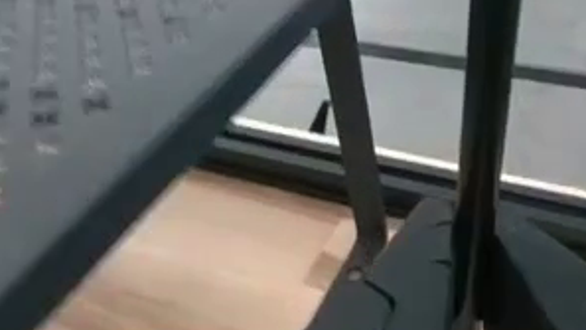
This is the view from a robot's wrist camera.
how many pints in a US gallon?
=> There are 8 US pints in a US gallon.
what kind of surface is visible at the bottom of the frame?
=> It's a light wood-look surface.
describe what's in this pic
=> A tilted, blurry close-up of a dark panel with rows of small marks on the left, dark upright bars on the right, and a light wood-look surface below.
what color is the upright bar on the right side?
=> black or very dark grey
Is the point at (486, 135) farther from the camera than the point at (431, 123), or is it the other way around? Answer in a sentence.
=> Of the point at (486, 135) and the point at (431, 123), the more distant from the viewpoint is the point at (431, 123).
